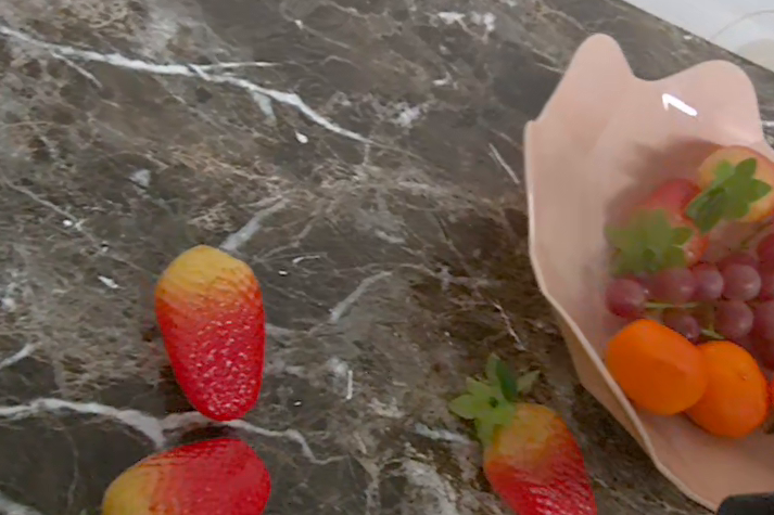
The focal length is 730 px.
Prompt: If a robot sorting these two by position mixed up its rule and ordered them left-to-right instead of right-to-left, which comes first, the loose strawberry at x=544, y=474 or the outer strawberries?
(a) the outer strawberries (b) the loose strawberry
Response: (a) the outer strawberries

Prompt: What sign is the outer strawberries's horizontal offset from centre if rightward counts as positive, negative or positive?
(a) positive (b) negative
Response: (b) negative

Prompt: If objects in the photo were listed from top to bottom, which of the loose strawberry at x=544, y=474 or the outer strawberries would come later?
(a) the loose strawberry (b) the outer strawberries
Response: (a) the loose strawberry

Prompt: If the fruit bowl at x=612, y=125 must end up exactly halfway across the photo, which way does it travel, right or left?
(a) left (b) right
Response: (a) left

